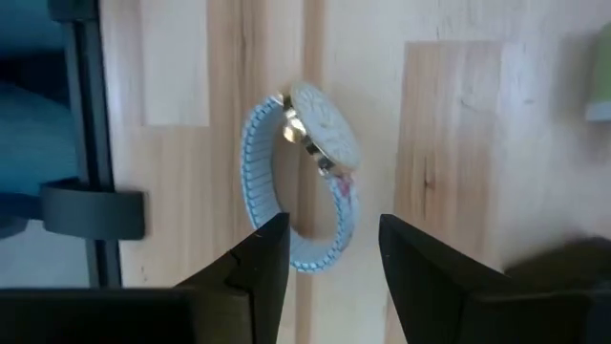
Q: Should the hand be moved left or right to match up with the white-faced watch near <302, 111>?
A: left
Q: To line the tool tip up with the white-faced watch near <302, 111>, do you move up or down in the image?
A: up
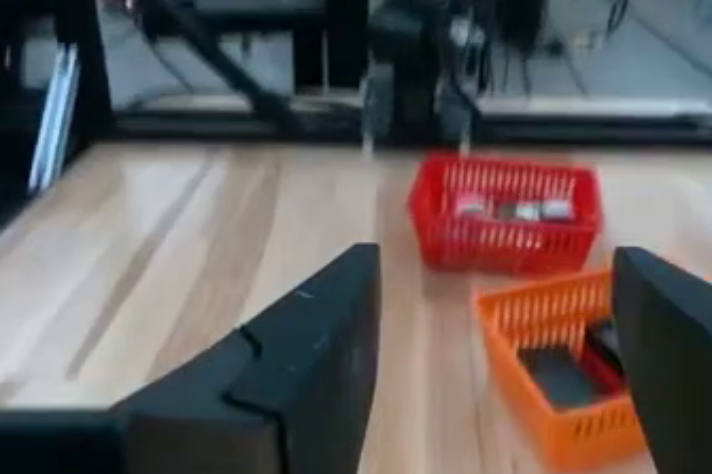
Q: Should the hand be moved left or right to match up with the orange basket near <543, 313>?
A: right
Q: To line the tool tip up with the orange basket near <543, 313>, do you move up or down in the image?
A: down
